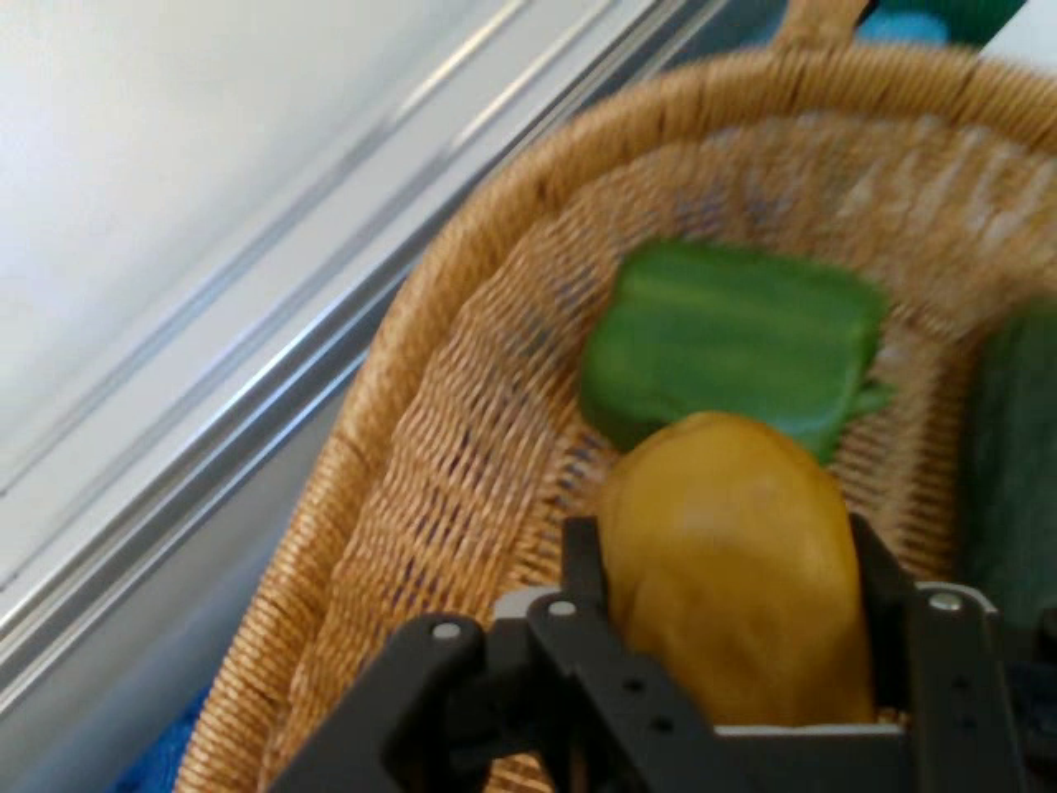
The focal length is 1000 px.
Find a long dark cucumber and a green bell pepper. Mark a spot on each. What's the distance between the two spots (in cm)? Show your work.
Long dark cucumber: at (1011, 461), depth ≈ 27.8 cm
Green bell pepper: at (725, 354), depth ≈ 27.3 cm
Difference in the image plane ≈ 8.4 cm
Depth difference = 27.8 - 27.3 = 0.5 cm
Distance = sqrt(difference in the image plane^2 + depth difference^2) = sqrt(8.4^2 + 0.5^2) = 8.4 cm
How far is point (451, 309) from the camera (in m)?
0.295
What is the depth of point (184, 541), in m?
0.429
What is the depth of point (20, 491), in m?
0.387
